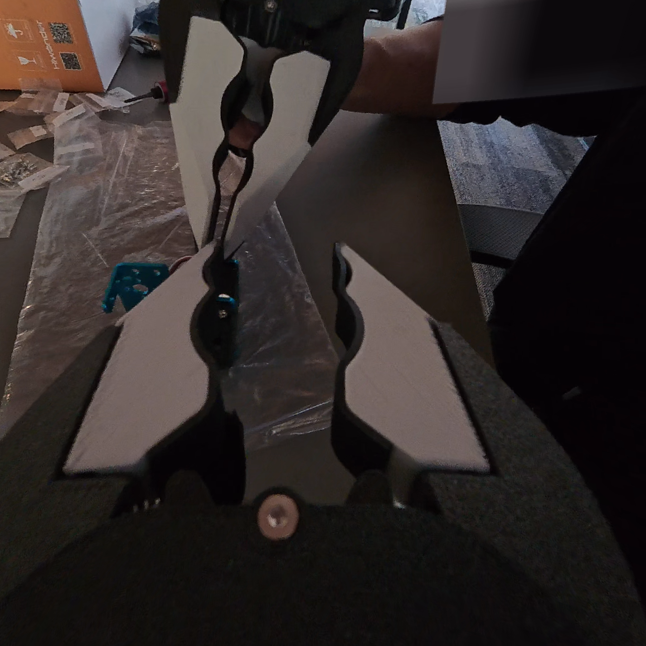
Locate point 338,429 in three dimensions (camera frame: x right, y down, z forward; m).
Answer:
(0.002, 0.022, 0.081)

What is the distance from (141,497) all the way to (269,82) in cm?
15.9

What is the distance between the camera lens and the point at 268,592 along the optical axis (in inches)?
1.90

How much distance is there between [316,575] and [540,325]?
0.946 ft

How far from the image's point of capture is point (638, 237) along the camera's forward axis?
22.8 centimetres

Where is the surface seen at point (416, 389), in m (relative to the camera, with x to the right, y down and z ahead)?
(0.018, 0.013, 0.081)

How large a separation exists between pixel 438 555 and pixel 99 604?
1.67 inches

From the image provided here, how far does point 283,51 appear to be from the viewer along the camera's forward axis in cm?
16.1

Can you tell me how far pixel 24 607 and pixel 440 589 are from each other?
0.164ft

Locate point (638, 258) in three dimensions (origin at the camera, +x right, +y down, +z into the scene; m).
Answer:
(0.178, -0.040, 0.229)

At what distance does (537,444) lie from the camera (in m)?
0.074

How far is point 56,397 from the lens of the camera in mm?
70

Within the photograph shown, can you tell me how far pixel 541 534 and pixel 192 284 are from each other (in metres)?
0.091

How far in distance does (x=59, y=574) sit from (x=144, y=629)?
0.044ft

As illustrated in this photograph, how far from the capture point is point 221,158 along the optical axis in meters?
0.149

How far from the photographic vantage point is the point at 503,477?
6.8 cm

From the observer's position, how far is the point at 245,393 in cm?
20.0

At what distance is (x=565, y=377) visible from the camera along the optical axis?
264mm
